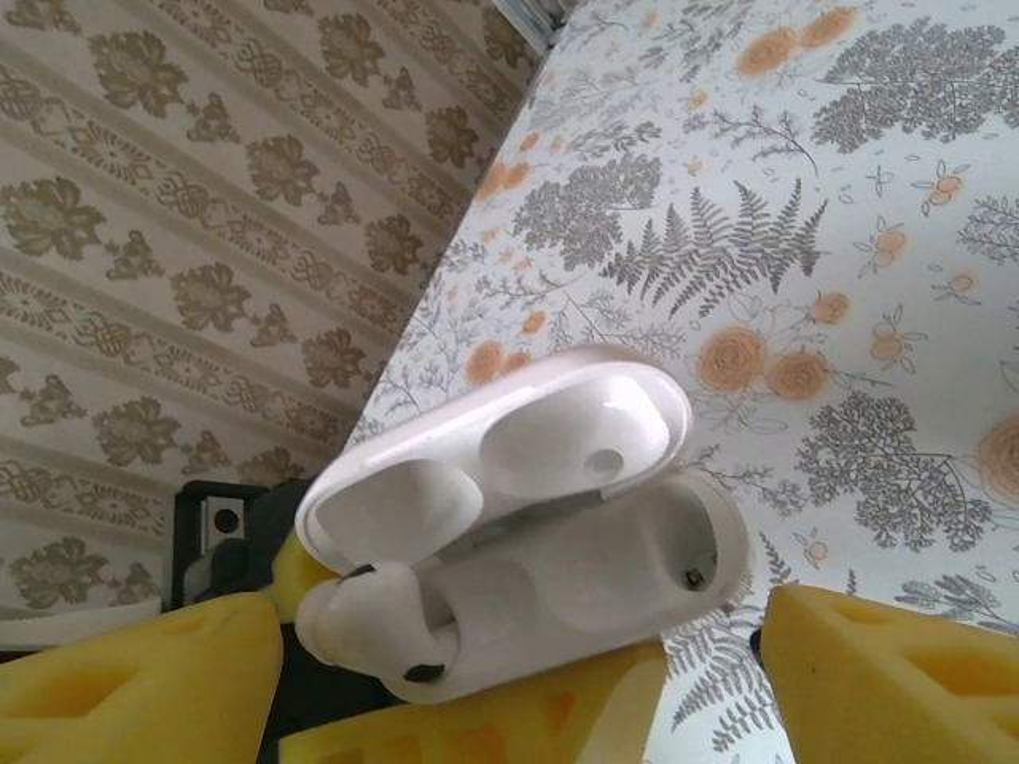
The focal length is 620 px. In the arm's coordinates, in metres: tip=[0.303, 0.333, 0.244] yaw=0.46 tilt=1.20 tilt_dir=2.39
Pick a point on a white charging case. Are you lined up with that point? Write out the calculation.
White charging case: at (558, 543)
Going straight down, the gripper lands at: (526, 619)
Error right in the image ≈ 0.006 m
Error up in the image ≈ 0.012 m
Image right, in the arm's axes = (cos(yaw), sin(yaw)) = (cos(0.46), sin(0.46)) = (0.896, 0.444)
Image up, in the arm's axes = (-sin(yaw), cos(yaw)) = (-0.444, 0.896)
Move = error right × image right + error up × image up = 0.006 × (0.896, 0.444) + 0.012 × (-0.444, 0.896) = (0.000, 0.013) m
Goal = tip + move = (0.303, 0.333) + (0.000, 0.013) = (0.303, 0.346) m
Distance to move = √(0.000² + 0.013²) = 0.013 m
Lined up (within 0.02 m)? 0.013 < 0.02, so yes
